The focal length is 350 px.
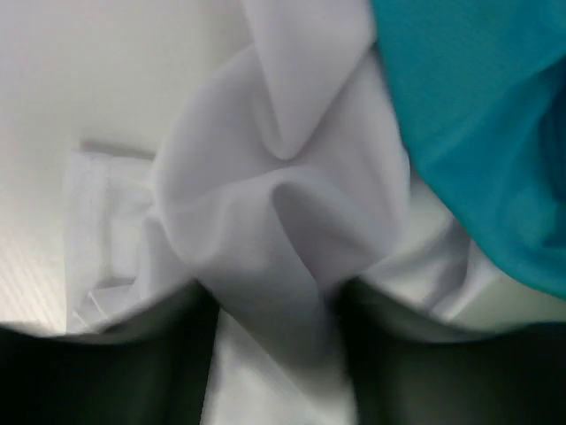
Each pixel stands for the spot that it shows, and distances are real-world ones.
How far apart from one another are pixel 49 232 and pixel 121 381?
0.468 ft

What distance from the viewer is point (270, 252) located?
0.101 metres

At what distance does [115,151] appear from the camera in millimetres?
148

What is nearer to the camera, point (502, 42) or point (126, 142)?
point (502, 42)

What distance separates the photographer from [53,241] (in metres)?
0.156

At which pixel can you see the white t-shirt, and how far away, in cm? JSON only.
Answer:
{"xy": [283, 221], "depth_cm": 10.7}

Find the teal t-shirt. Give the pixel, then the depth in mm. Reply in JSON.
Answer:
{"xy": [478, 133], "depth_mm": 111}

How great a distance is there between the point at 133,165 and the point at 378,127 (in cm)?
10.3

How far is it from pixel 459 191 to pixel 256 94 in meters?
0.079

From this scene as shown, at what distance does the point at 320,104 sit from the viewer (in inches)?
4.25

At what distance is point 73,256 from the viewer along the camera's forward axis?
0.158 meters

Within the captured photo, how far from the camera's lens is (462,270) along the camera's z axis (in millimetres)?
163

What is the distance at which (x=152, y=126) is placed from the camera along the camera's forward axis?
146 mm

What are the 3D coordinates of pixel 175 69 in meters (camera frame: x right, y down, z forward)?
(-0.043, -0.059, 0.141)

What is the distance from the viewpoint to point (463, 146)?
0.112 m

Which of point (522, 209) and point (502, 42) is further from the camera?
point (522, 209)

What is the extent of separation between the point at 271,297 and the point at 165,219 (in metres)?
0.045

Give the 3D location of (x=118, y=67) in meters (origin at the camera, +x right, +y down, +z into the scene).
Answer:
(-0.066, -0.059, 0.139)
